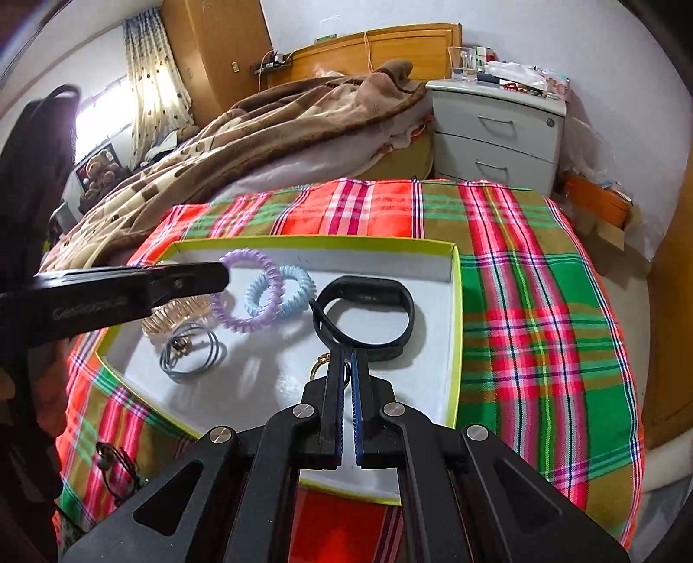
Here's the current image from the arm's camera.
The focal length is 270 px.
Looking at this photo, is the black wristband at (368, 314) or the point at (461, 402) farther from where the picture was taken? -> That would be the black wristband at (368, 314).
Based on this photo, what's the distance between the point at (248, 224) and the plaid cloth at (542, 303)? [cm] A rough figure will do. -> Just about 29 centimetres.
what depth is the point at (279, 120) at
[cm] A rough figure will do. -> 83 centimetres, roughly.
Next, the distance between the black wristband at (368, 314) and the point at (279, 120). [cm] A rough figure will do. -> They're about 96 centimetres apart.
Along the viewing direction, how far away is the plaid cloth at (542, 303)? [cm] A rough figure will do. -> The camera is 15 centimetres from the plaid cloth at (542, 303).
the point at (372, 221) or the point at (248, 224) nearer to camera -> It looks like the point at (372, 221) is nearer.
